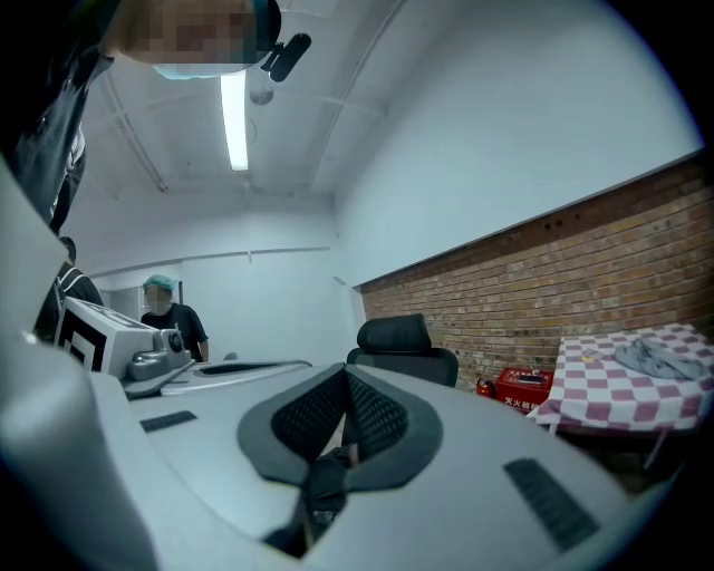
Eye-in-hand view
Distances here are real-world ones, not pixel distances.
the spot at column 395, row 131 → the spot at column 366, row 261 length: 1.44 m
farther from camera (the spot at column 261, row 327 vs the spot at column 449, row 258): the spot at column 261, row 327
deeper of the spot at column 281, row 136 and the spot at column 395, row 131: the spot at column 281, row 136
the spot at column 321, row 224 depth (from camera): 2.57 m
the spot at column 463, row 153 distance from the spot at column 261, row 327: 2.65 m
